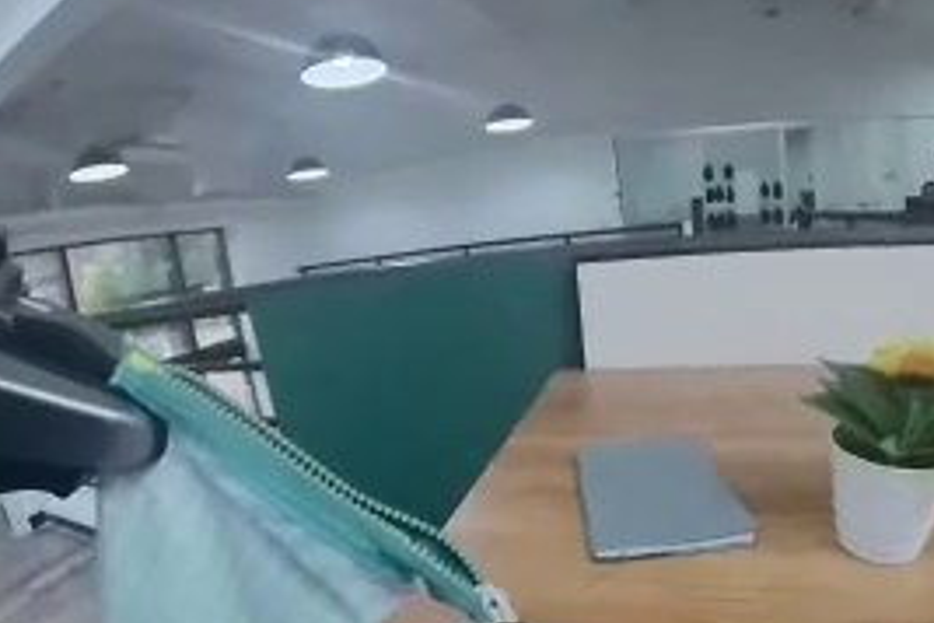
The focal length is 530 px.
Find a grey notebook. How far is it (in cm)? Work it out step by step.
Position in the image: (652, 498)
Opposite edges: (585, 504), (724, 490)
Size in the image = √((724 - 585)² + (504 - 490)²) = 140 px
True size ≈ 14.2 cm
Depth = focal length · true size / size in the image = 530 · 14.2 / 140 = 53.8 cm
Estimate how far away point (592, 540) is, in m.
0.459
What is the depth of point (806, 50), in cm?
429.0
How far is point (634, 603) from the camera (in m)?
0.386
